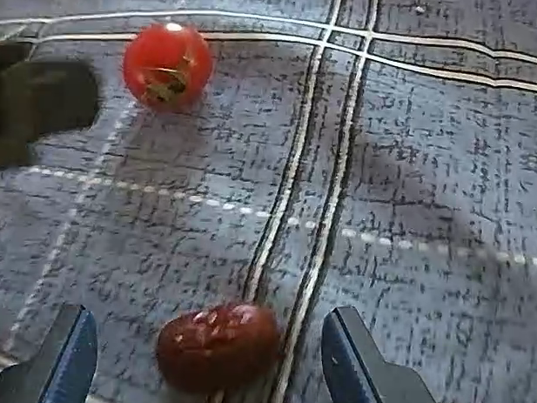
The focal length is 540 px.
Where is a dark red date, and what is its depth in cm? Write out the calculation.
Pixel: (216, 345)
Edge pixels: (156, 363), (283, 334)
Span in pixels = √((283 − 156)² + (363 − 334)²) = 130 px
Real span ≈ 3.3 cm
Depth = focal length × real span ÷ span in pixels = 540 × 3.3 ÷ 130 = 13.7 cm
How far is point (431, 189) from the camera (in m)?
0.149
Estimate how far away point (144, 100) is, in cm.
19.2
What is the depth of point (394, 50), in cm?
18.4
